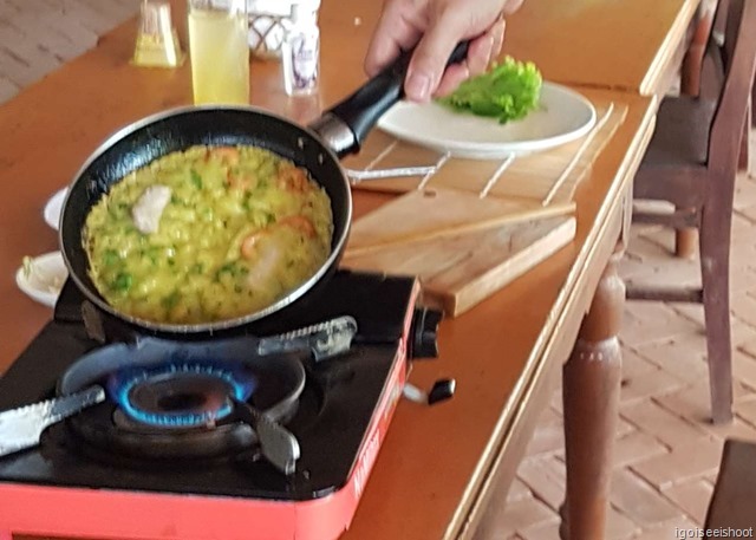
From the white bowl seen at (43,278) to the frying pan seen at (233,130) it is 0.2 metres.
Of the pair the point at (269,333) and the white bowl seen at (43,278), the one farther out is the white bowl seen at (43,278).
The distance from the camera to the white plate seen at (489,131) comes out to 1.8 metres.
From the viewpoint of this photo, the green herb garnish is 1.8 metres away.
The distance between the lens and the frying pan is 1.4 metres.
